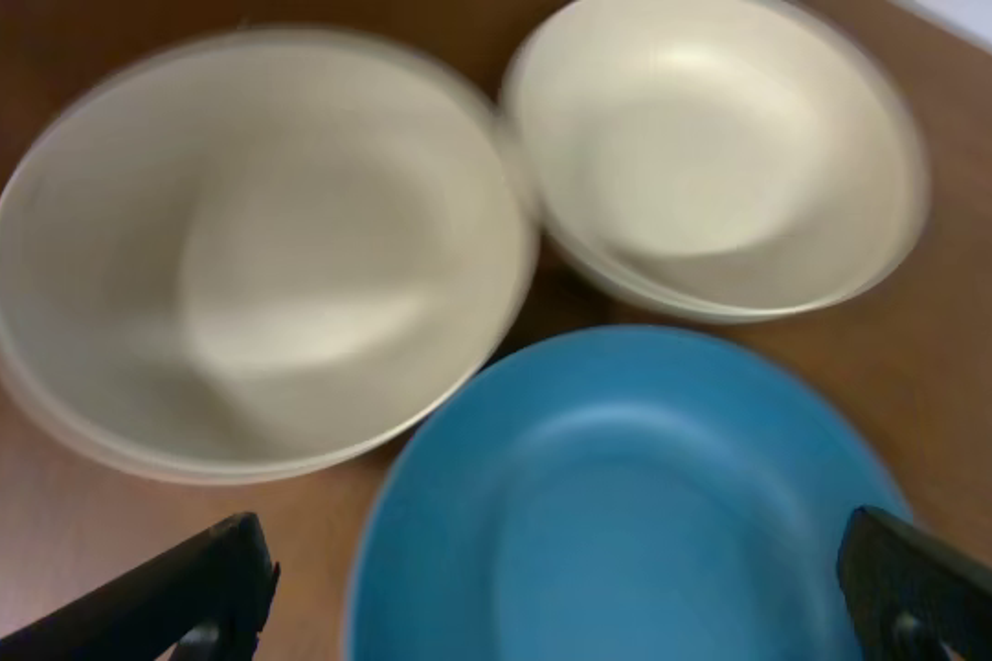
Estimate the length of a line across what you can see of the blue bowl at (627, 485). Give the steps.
Physical span ≈ 18.7 cm
Edges: (383, 493), (897, 493)
Apparent span = 897 - 383 = 514 px
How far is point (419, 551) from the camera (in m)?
0.216
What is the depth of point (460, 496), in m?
0.229
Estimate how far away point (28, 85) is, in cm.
29.9
